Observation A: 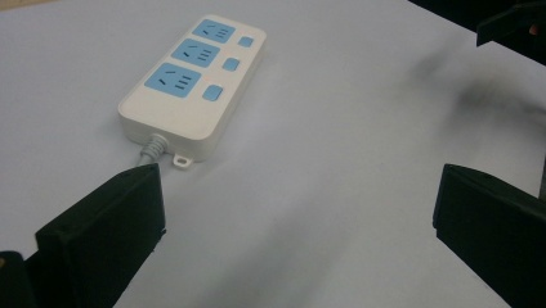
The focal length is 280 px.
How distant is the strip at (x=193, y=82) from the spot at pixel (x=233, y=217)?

Around 113 millimetres, point to point.

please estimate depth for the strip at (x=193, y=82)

It's roughly 227 millimetres from the lens.

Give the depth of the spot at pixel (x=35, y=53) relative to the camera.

Depth: 252 millimetres.

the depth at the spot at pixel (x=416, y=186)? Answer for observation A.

That's 244 millimetres.

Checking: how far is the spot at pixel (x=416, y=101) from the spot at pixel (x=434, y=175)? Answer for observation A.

approx 103 millimetres

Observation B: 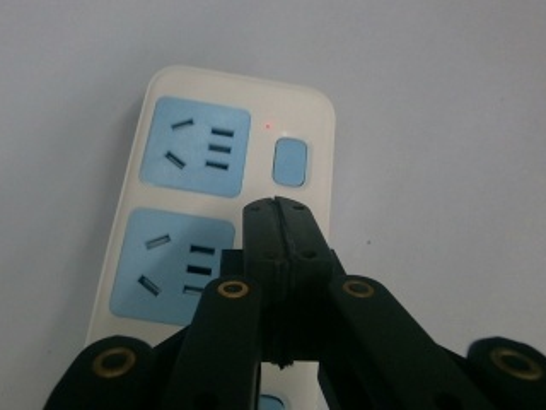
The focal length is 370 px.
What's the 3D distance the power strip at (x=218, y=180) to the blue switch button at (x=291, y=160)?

roughly 26 millimetres

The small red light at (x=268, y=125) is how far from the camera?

Estimated at 133 millimetres.

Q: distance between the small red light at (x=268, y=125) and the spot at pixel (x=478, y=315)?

roughly 116 millimetres

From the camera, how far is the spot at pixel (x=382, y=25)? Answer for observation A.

423 millimetres, roughly.

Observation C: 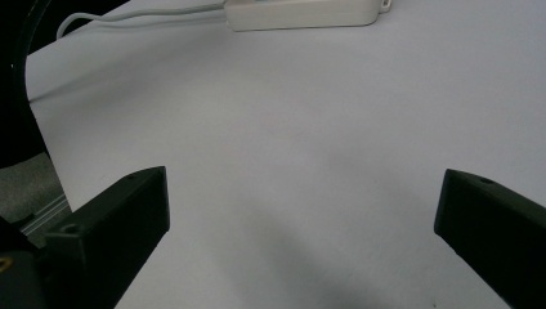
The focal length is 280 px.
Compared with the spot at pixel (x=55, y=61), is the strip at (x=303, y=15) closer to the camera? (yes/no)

yes

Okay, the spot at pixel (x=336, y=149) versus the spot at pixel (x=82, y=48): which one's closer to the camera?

It looks like the spot at pixel (x=336, y=149) is nearer.

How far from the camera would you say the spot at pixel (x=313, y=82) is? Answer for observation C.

It's about 235 millimetres away.

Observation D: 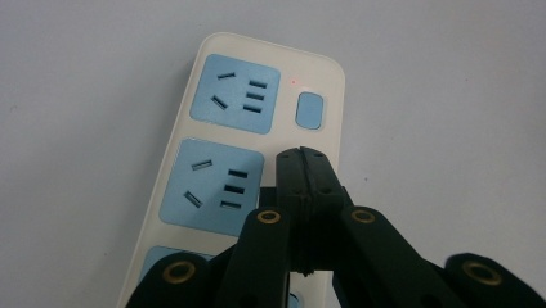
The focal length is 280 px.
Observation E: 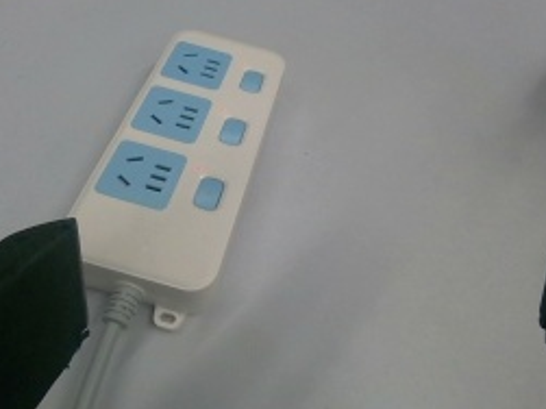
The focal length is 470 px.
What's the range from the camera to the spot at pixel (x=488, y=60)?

The depth is 377 millimetres.

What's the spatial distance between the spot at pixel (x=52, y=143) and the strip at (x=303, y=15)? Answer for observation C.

They're about 288 millimetres apart.

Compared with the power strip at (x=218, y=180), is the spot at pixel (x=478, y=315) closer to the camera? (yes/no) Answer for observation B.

no

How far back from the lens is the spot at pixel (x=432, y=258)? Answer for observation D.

Somewhere near 143 millimetres.

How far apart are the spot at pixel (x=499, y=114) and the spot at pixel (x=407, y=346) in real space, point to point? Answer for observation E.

That's roughly 200 millimetres.

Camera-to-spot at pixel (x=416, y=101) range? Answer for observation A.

It's roughly 320 millimetres from the lens.

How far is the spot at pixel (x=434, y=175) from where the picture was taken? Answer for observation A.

That's 256 millimetres.

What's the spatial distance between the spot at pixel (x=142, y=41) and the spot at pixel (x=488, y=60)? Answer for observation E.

Roughly 267 millimetres.

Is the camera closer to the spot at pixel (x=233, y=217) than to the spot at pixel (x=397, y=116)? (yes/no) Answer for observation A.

yes

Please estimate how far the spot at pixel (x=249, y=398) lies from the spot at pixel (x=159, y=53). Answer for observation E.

Best guess: 227 millimetres.

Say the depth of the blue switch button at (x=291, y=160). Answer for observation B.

It's 131 millimetres away.

